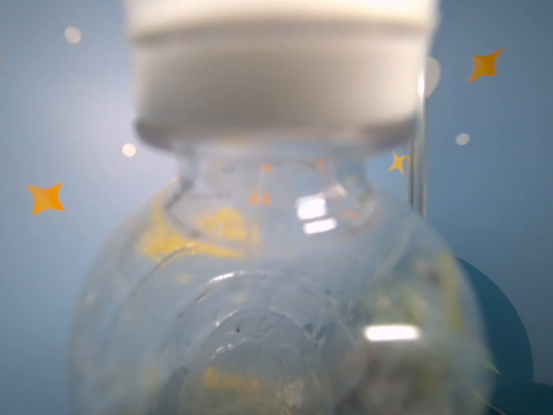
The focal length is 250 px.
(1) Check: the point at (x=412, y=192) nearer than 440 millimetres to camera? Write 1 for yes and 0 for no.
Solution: 0
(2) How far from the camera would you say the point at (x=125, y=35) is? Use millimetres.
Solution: roughly 405 millimetres
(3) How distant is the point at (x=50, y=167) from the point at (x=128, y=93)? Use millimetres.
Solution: roughly 168 millimetres
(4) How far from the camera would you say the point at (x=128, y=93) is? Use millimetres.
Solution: roughly 413 millimetres
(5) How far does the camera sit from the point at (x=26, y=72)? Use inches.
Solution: roughly 13.8 inches
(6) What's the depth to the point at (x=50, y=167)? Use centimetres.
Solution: roughly 36.7 centimetres
